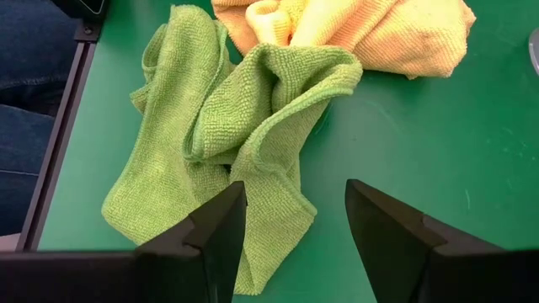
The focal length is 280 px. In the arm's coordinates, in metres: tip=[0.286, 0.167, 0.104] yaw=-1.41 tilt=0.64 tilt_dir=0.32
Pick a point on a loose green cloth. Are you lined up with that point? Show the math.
Loose green cloth: at (227, 134)
Spot straight below the gripper: (297, 208)
Offset right in the picture ≈ -0.037 m
Offset up in the picture ≈ 0.039 m
Picture right, in the arm's axes = (cos(yaw), sin(yaw)) = (cos(-1.41), sin(-1.41)) = (0.160, -0.987)
Picture up, in the arm's axes = (-sin(yaw), cos(yaw)) = (0.987, 0.160)
Move = offset right × picture right + offset up × picture up = -0.037 × (0.160, -0.987) + 0.039 × (0.987, 0.160) = (0.033, 0.043) m
Target = tip + move = (0.286, 0.167) + (0.033, 0.043) = (0.319, 0.210) m
Distance to move = √(0.033² + 0.043²) = 0.054 m
Lined up (within 0.02 m)? 0.054 ≥ 0.02, so no
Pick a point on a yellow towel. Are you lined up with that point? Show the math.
Yellow towel: at (354, 30)
Spot straight below the gripper: (297, 208)
Offset right in the picture ≈ 0.043 m
Offset up in the picture ≈ 0.120 m
Picture right, in the arm's axes = (cos(yaw), sin(yaw)) = (cos(-1.41), sin(-1.41)) = (0.160, -0.987)
Picture up, in the arm's axes = (-sin(yaw), cos(yaw)) = (0.987, 0.160)
Move = offset right × picture right + offset up × picture up = 0.043 × (0.160, -0.987) + 0.120 × (0.987, 0.160) = (0.125, -0.023) m
Target = tip + move = (0.286, 0.167) + (0.125, -0.023) = (0.411, 0.144) m
Distance to move = √(0.125² + (-0.023)²) = 0.127 m
Lined up (within 0.02 m)? 0.127 ≥ 0.02, so no
